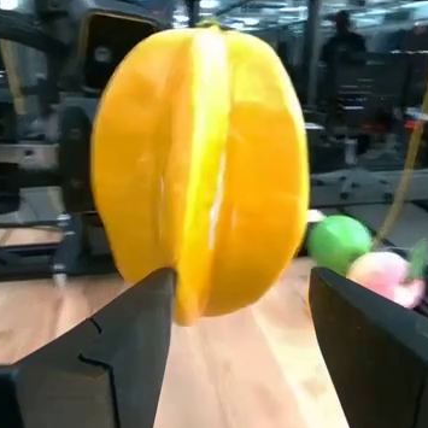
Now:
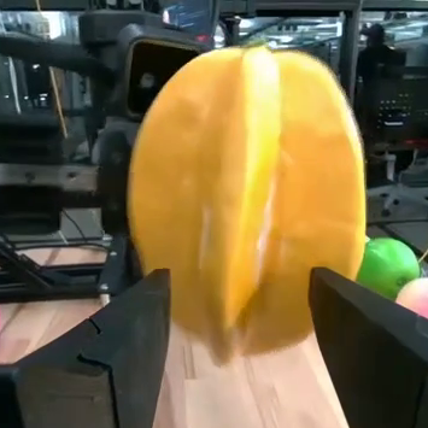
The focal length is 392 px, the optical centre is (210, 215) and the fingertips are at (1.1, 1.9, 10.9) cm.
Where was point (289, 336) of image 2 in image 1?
[242, 303]
